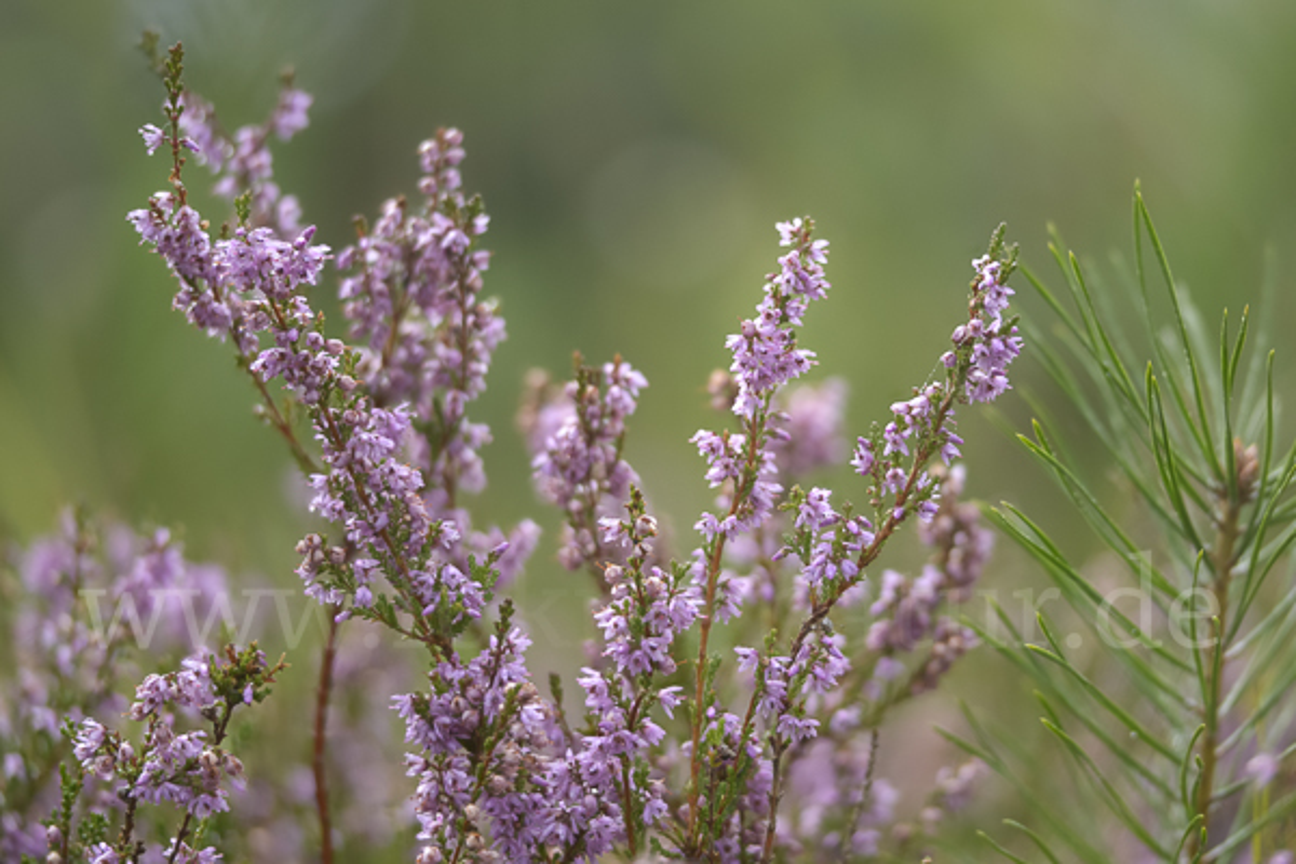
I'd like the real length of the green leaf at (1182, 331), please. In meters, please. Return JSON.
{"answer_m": 0.046}
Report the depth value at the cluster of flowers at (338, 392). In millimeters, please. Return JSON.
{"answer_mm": 224}
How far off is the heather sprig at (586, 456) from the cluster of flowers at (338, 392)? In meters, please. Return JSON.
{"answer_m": 0.050}
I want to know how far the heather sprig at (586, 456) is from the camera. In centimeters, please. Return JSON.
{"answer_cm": 26.0}
